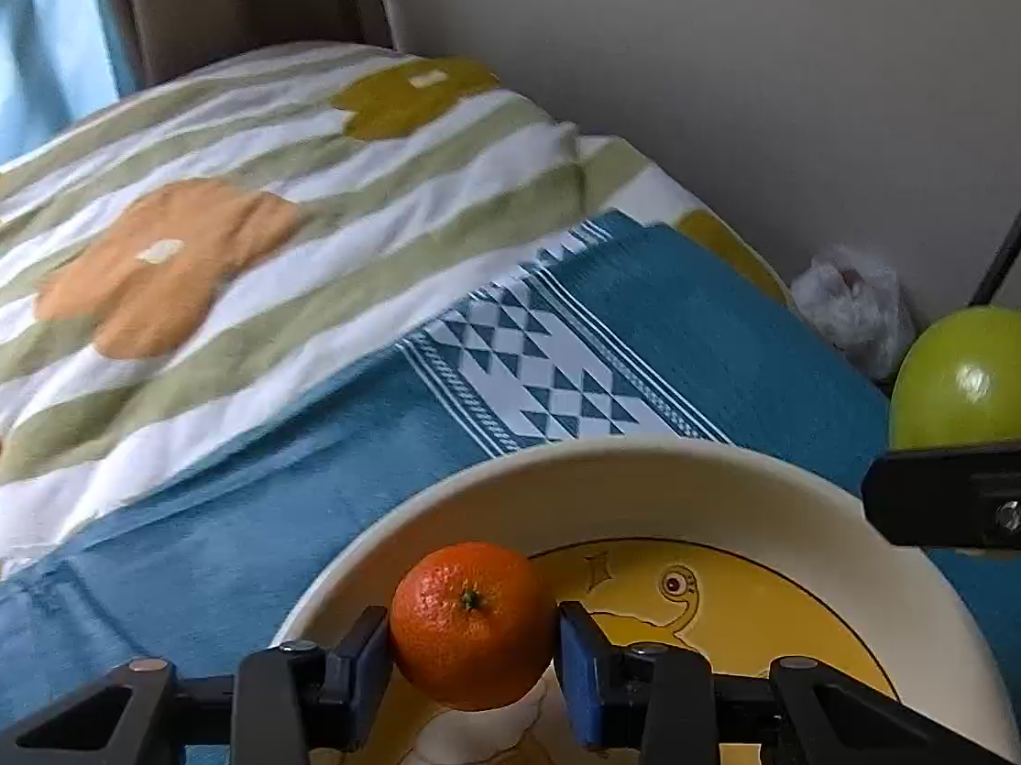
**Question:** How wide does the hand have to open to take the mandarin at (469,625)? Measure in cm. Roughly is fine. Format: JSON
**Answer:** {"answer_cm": 3}

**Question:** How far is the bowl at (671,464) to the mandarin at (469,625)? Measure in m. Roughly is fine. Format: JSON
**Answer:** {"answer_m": 0.09}

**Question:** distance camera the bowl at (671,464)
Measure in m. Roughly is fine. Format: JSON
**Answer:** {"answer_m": 0.19}

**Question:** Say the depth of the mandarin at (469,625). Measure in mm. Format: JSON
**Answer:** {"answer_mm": 122}

